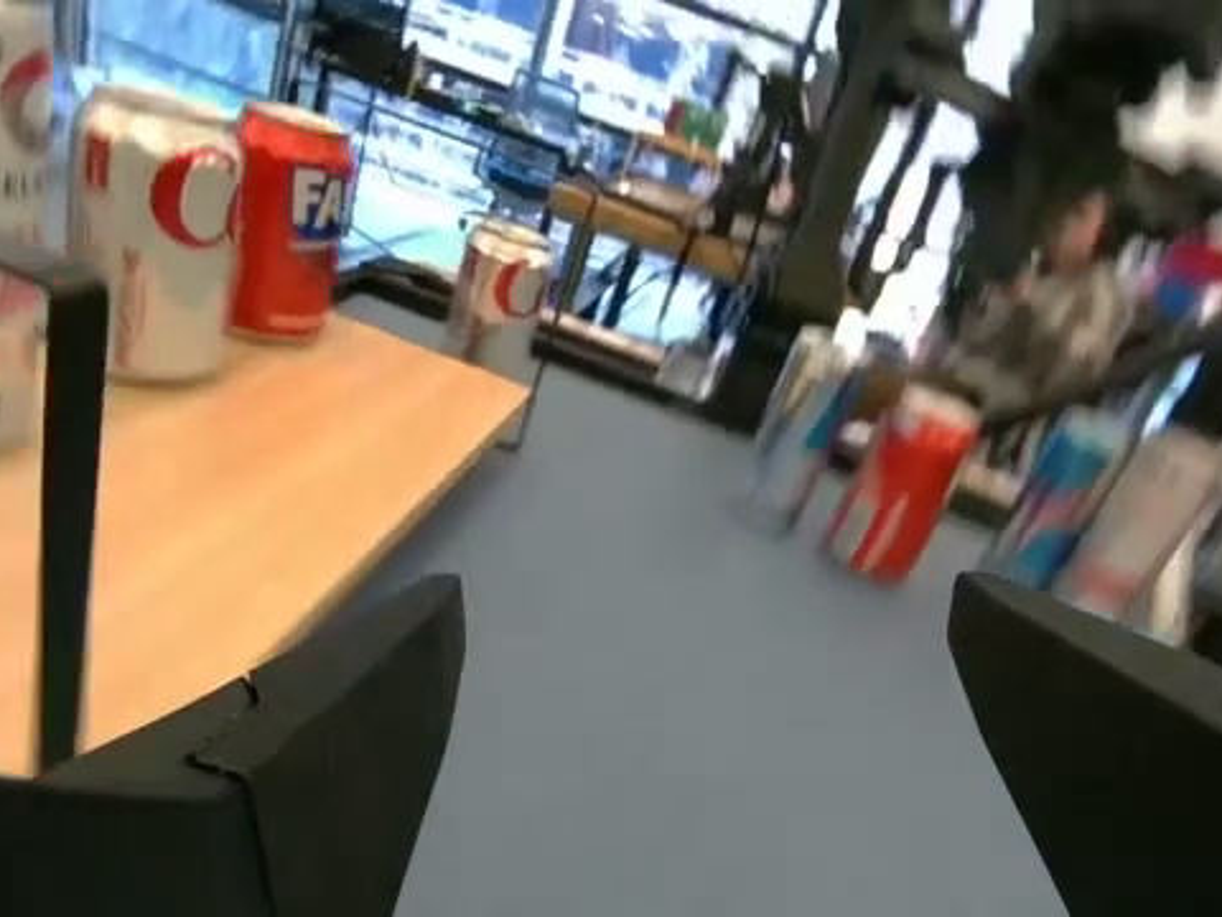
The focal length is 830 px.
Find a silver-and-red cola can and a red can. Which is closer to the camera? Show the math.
Silver-and-red cola can: pixel (502, 284), depth ≈ 57.3 cm
Red can: pixel (294, 141), depth ≈ 40.8 cm
Comparison: 40.8 < 57.3
Closer to the camera: red can
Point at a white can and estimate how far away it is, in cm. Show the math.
Pixel: (156, 149)
Edge pixels: (145, 380), (160, 93)
Size in pixels = √((160 − 145)² + (380 − 93)²) = 287 px
Physical size ≈ 12.4 cm
Distance = focal length × physical size / size in pixels = 830 × 12.4 / 287 = 35.9 cm
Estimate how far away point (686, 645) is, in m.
0.432
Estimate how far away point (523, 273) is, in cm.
57.5
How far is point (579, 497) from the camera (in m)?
0.547
